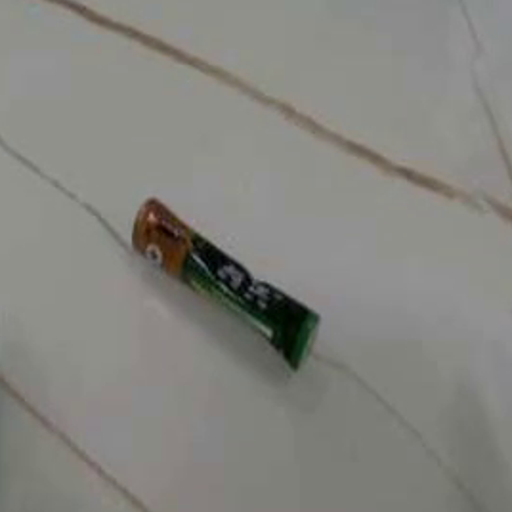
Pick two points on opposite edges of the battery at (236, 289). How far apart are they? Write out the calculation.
Actual span: about 4.4 cm
Edge pixels: (136, 215), (311, 345)
Span in pixels = sqrt((311 - 136)^2 + (345 - 215)^2) = 218 px
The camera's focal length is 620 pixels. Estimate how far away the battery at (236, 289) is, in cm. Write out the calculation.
Distance from the camera = focal length * actual span / span in pixels = 620 * 4.4 / 218 = 12.5 cm
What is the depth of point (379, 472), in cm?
11.7
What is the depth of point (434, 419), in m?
0.125
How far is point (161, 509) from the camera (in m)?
0.111
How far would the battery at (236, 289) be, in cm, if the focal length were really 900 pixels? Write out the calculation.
Distance from the camera = focal length * actual span / span in pixels = 900 * 4.4 / 218 = 18.2 cm
